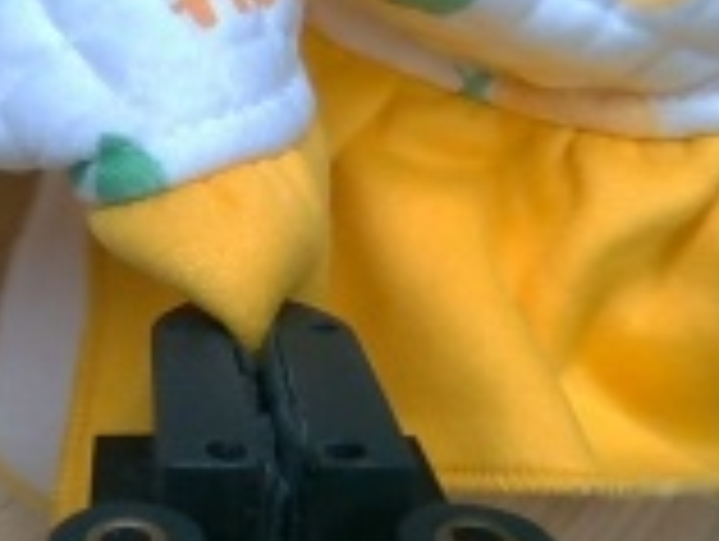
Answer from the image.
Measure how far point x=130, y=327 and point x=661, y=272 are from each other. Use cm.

8 cm

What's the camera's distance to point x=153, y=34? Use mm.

101 mm

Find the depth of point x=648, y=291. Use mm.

167 mm

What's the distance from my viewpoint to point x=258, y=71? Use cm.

11 cm

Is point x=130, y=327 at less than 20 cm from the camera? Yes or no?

Yes

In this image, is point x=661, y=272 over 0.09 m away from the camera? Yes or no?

Yes

